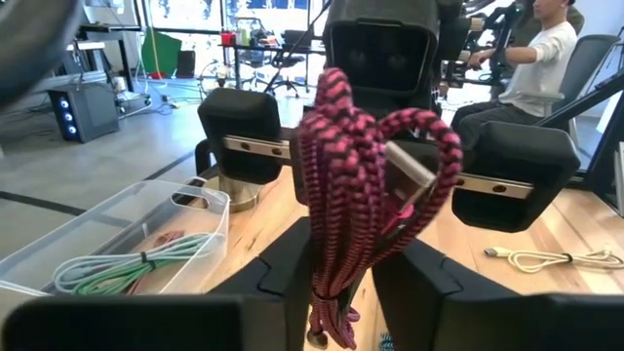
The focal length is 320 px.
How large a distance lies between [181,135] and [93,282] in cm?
334.3

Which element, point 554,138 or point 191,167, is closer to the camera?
point 554,138

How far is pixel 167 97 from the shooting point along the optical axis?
4.378 metres

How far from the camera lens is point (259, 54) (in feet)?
13.800

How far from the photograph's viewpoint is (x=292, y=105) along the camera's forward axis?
431.9 centimetres

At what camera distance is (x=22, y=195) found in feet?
7.076

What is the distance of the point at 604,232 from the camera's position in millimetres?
498

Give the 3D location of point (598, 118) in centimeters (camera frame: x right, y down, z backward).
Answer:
(54.2, -11.5, -59.6)

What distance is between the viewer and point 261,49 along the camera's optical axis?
4.000 meters

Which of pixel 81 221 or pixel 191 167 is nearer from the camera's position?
pixel 81 221

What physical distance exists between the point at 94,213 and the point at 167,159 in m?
2.662

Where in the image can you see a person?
(536, 49)

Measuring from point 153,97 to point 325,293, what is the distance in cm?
493.8

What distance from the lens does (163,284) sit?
0.364 meters

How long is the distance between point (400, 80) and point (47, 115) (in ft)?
14.467

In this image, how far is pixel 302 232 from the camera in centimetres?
9.1

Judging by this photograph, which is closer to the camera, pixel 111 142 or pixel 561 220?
pixel 561 220

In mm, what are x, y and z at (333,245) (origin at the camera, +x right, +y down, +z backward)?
(5, 18, -84)
